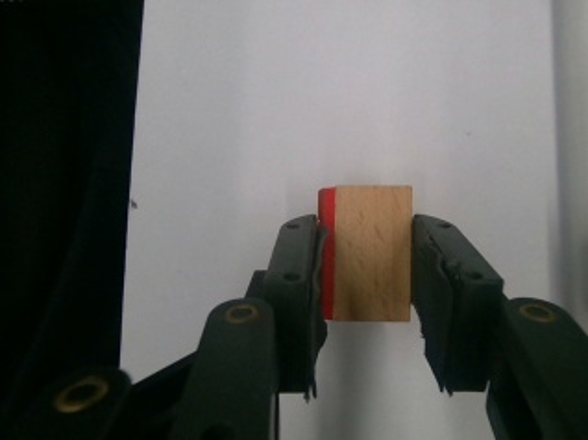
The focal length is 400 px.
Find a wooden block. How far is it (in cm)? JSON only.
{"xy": [365, 252], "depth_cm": 9.2}
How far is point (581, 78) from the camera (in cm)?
13.3
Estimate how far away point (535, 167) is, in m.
0.131
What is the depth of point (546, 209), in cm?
13.0
